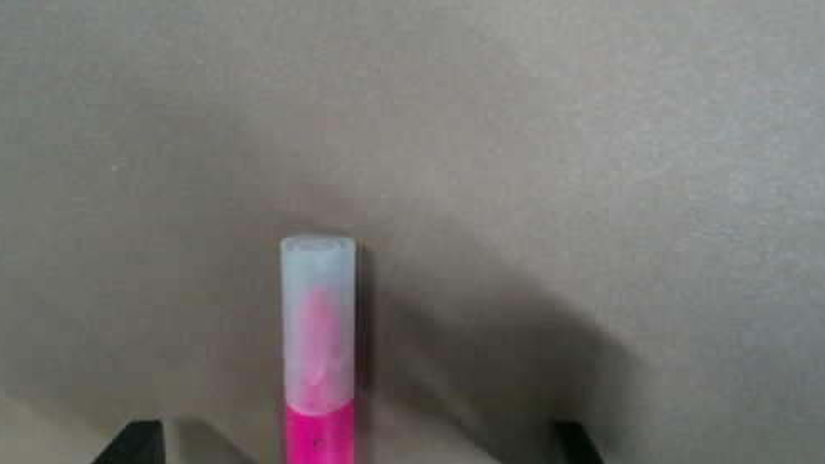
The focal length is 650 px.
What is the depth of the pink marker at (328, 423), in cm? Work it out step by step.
Actual size ≈ 1.5 cm
Edges: (285, 423), (352, 423)
Size in the image = 352 − 285 = 67 px
Distance = focal length × actual size ÷ size in the image = 650 × 1.5 ÷ 67 = 14.6 cm
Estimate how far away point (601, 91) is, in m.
0.126
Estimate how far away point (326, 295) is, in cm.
13.6
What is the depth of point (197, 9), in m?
0.131
